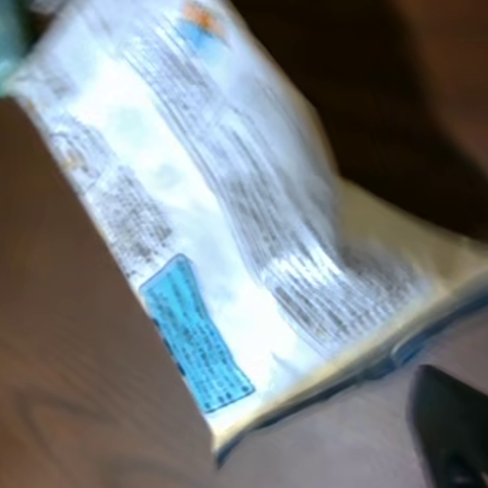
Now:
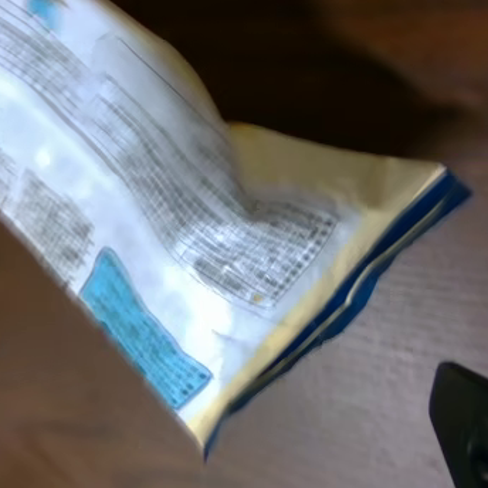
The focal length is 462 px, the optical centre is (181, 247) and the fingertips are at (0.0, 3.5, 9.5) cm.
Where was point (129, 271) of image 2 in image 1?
[200, 281]
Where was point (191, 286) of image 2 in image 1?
[264, 309]
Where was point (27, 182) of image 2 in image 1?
[120, 176]
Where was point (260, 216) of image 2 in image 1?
[349, 263]
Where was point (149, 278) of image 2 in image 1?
[222, 292]
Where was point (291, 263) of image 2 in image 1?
[359, 309]
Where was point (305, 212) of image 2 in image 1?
[386, 268]
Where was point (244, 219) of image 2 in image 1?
[334, 262]
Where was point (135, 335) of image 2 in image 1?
[186, 338]
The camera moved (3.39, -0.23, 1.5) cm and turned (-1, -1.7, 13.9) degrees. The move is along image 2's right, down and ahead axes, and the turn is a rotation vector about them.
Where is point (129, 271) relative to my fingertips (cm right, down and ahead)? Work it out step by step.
Match in image 1: (200, 281)
Lens distortion: small
Corrected for the turn = (200, 281) rotated by (1, 1.7, -13.9) degrees = (220, 266)
Shift in x = 220 - 129 = 91 px
Pixels from centre = 220 - 181 = 39 px
Depth = (focal length * move right - pixels from centre * move ahead) / shift = (462 * 3.39 - 39 * 1.5) / 91 = (1566.18 - 58.5) / 91 = 1507.68 / 91 = 16.6 cm
Right of the camera = (x - centre x) * depth / focal length = (129 - 181) * 16.6 / 462 = -1.9 cm
Down from the camera = (y - centre y) * depth / focal length = (271 - 247) * 16.6 / 462 = 0.9 cm
From the fingertips = (right, down, depth) - fingertips = (-1.9, 0.9, 16.6) - (0.0, 3.5, 9.5) = (-1.9, -2.6, 7.1) cm
Is that point where the fingertips would close? no
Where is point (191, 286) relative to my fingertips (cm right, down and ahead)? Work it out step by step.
Match in image 1: (264, 309)
Lens distortion: small
Corrected for the turn = (264, 309) rotated by (1, 1.7, -13.9) degrees = (290, 278)
Shift in x = 290 - 191 = 99 px
Pixels from centre = 290 - 181 = 109 px
Depth = (focal length * move right - pixels from centre * move ahead) / shift = (462 * 3.39 - 109 * 1.5) / 99 = (1566.18 - 163.5) / 99 = 1402.68 / 99 = 14.2 cm
Right of the camera = (x - centre x) * depth / focal length = (191 - 181) * 14.2 / 462 = 0.3 cm
Down from the camera = (y - centre y) * depth / focal length = (286 - 247) * 14.2 / 462 = 1.2 cm
From the fingertips = (right, down, depth) - fingertips = (0.3, 1.2, 14.2) - (0.0, 3.5, 9.5) = (0.3, -2.3, 4.7) cm
Is that point where the fingertips would close? no
